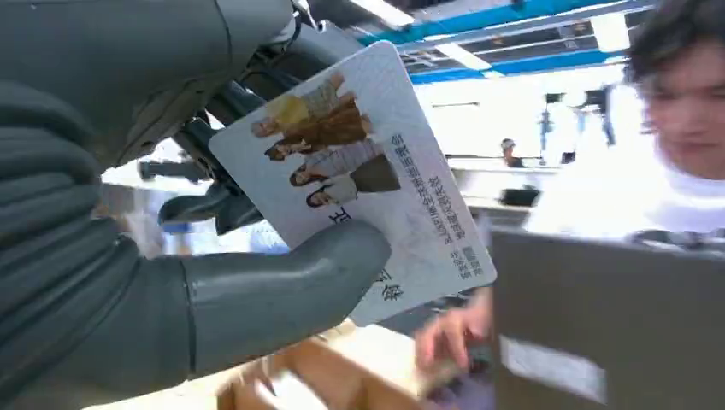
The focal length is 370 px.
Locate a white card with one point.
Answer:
(359, 171)

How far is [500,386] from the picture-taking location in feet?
1.012
